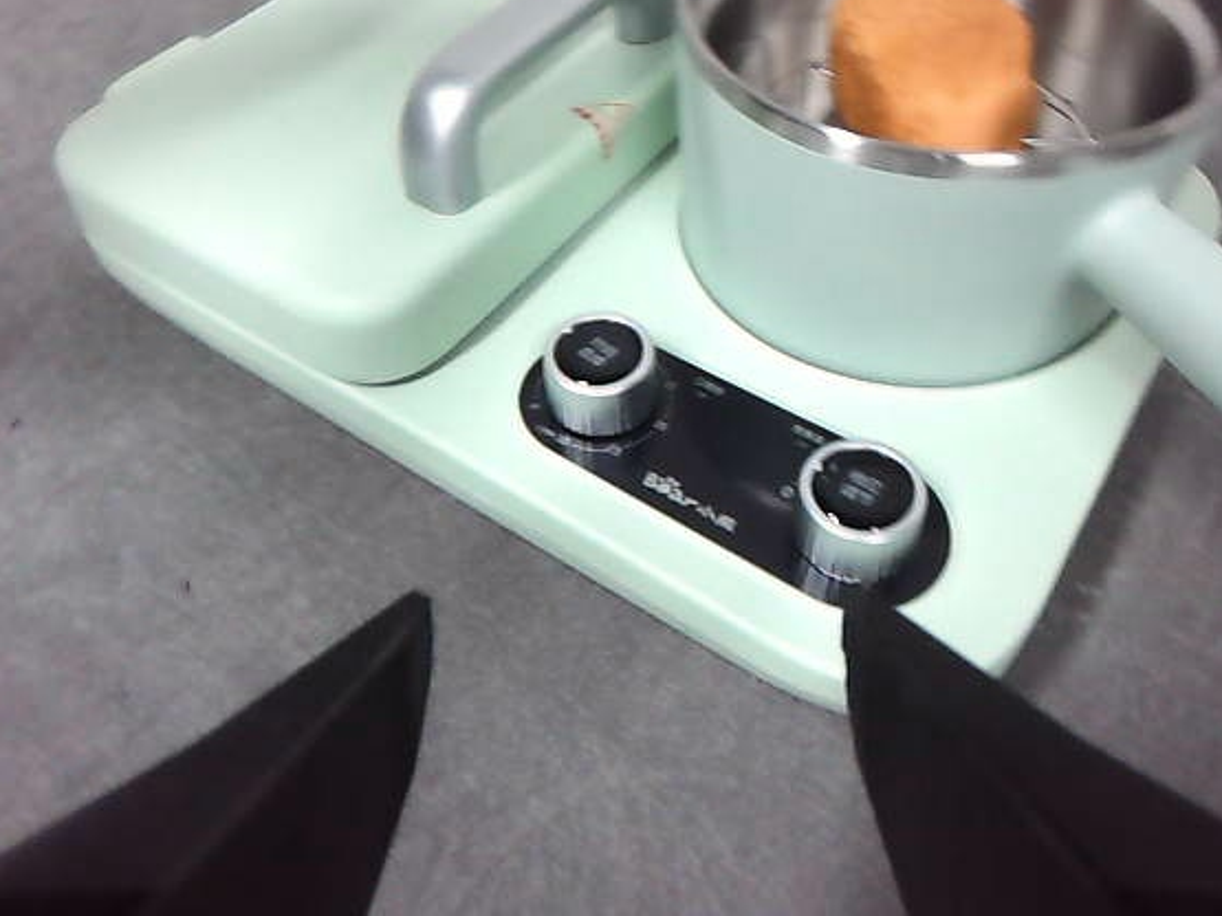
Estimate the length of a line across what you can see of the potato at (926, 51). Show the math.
Physical size ≈ 5.7 cm
Edge pixels: (828, 51), (1031, 51)
Apparent size = 1031 - 828 = 203 px
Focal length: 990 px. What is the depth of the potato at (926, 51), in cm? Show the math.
Distance = focal length * physical size / apparent size = 990 * 5.7 / 203 = 27.8 cm
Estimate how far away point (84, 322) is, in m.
0.402
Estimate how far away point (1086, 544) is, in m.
0.327
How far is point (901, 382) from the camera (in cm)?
30.0
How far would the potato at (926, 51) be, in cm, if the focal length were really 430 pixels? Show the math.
Distance = focal length * physical size / apparent size = 430 * 5.7 / 203 = 12.1 cm
